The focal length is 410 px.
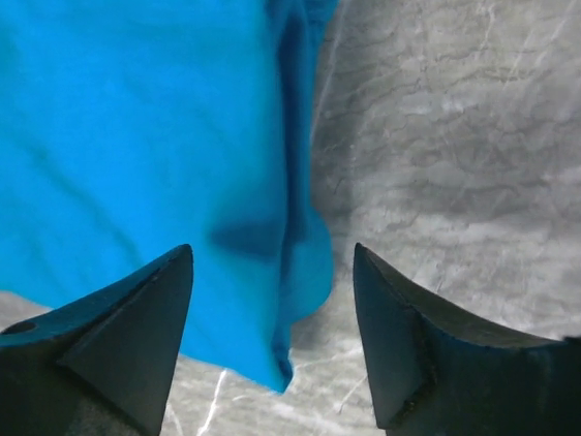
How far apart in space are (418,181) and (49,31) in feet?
0.49

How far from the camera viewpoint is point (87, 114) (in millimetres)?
158

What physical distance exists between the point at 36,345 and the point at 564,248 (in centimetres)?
17.2

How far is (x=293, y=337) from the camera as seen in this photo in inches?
9.12

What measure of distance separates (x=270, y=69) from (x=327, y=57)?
0.134 feet

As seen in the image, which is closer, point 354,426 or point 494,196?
point 494,196

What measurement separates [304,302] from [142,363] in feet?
0.34

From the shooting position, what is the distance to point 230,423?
0.988 ft

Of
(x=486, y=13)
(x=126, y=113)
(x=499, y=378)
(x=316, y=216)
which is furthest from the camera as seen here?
(x=316, y=216)

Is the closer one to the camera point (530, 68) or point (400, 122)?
point (530, 68)

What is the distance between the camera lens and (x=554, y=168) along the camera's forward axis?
14.2 centimetres

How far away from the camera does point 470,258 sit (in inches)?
6.71

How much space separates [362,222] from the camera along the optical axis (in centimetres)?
18.0

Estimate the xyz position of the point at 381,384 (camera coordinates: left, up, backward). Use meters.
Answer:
(-0.023, -0.042, -0.103)

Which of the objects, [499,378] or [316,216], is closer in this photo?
[499,378]

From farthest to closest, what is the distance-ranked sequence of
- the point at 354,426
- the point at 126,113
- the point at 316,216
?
the point at 354,426 → the point at 316,216 → the point at 126,113

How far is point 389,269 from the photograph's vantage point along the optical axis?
0.385 feet

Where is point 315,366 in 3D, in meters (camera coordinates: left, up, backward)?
(-0.015, -0.086, -0.237)

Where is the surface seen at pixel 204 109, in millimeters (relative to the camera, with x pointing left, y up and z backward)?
(29, 37, -135)

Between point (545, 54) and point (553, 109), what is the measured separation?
0.72 inches

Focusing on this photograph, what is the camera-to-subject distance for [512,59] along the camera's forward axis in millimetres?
130

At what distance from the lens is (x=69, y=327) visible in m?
0.07

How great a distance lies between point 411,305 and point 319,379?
17.1cm
